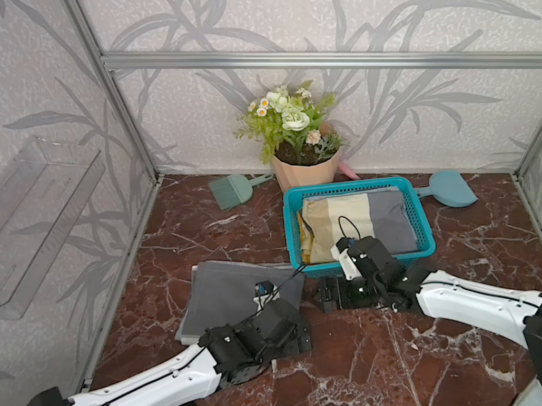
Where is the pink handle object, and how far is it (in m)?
(343, 166), 1.235 m
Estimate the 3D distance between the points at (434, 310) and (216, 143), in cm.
85.0
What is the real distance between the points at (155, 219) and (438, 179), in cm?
86.2
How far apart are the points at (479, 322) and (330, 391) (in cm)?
41.2
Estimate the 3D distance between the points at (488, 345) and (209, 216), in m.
0.80
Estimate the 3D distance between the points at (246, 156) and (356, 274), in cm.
66.2
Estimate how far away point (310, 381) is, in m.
0.84
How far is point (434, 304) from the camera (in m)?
0.59
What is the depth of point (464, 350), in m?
0.88
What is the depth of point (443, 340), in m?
0.90
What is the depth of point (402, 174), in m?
1.22
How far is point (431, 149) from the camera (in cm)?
121.9
